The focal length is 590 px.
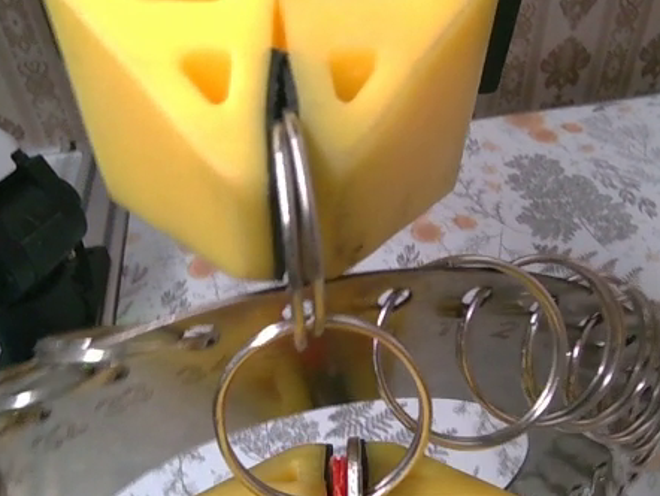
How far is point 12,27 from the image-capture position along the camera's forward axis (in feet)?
1.989

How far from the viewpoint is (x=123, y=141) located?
2.58 inches

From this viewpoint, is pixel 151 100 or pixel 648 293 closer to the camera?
pixel 151 100

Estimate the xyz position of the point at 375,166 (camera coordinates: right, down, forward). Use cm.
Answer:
(0.4, -0.8, 5.8)

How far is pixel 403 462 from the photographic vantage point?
74 millimetres

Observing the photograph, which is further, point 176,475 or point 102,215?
point 102,215

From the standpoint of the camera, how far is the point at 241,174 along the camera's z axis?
52mm

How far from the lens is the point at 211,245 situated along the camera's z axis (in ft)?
0.208

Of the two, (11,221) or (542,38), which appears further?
(542,38)

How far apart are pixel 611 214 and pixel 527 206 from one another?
76mm

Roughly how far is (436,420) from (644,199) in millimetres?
329

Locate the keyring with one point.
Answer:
(291, 202)

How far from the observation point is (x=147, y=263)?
526 millimetres

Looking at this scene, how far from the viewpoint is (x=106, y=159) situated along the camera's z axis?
0.236 feet

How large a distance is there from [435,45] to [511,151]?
607 millimetres

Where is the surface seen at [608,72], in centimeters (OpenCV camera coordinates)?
(37.2, -23.4, 77.1)

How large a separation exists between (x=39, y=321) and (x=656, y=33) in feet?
2.579

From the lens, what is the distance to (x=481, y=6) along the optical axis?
6.3cm
